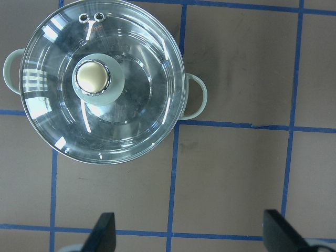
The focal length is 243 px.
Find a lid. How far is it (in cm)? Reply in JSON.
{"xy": [141, 105], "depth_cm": 45.0}
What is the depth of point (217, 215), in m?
0.510
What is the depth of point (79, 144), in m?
0.379
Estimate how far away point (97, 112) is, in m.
0.447
